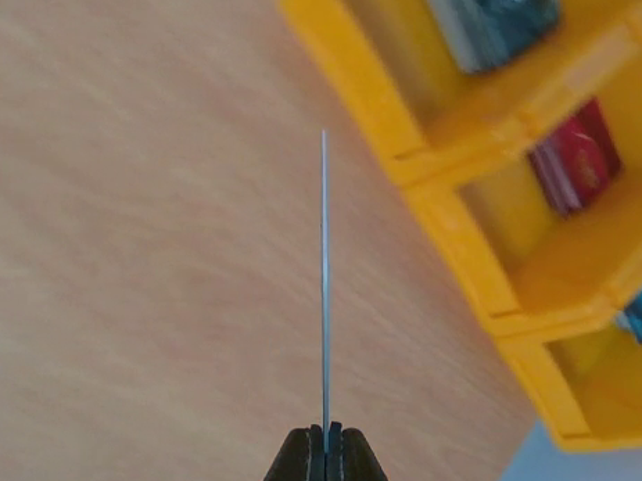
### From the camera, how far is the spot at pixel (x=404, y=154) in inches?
approximately 11.9 inches

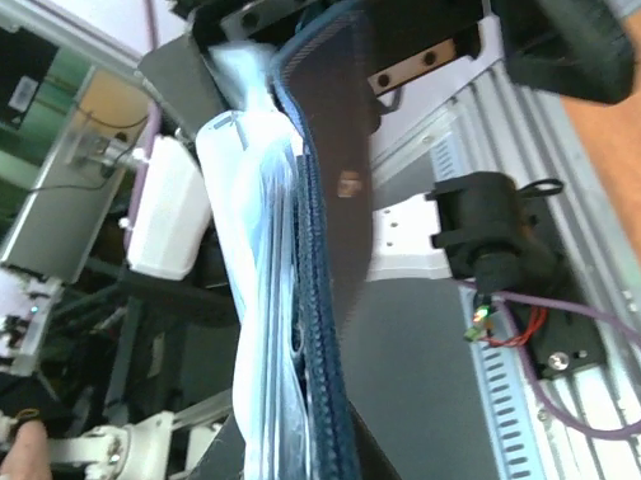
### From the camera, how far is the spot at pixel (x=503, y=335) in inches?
approximately 19.6 inches

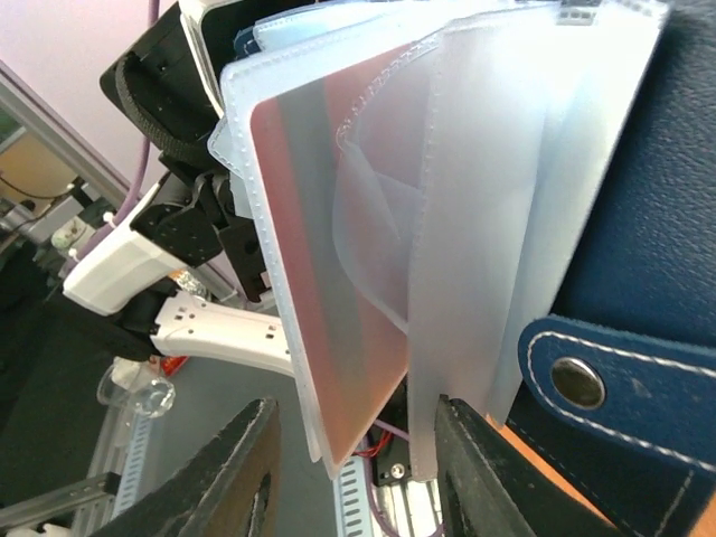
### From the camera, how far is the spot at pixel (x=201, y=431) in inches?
approximately 26.7 inches

